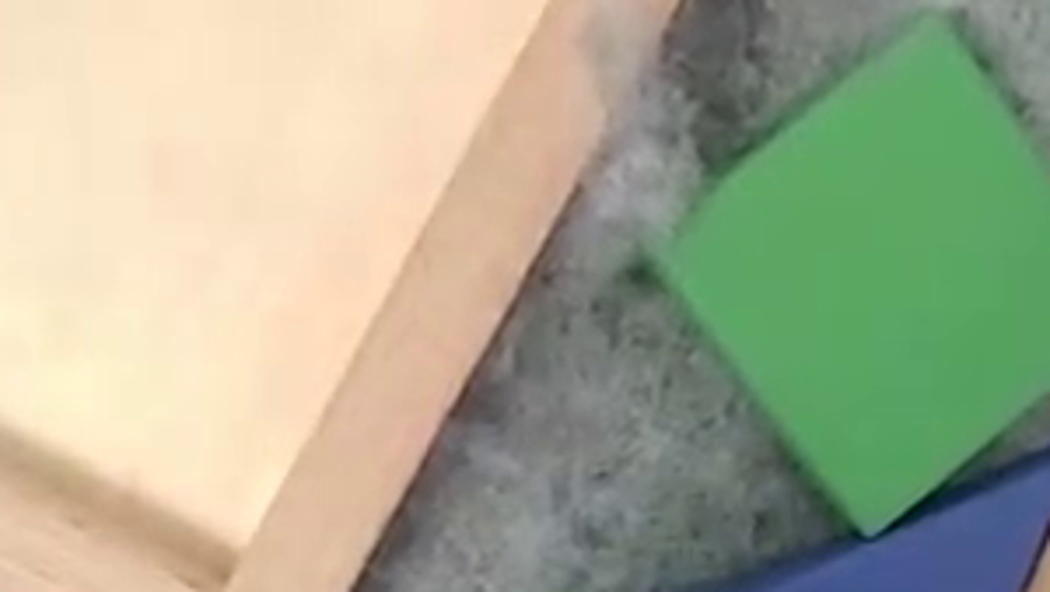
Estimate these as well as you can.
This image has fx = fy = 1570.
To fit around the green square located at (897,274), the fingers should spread 3.5 centimetres.
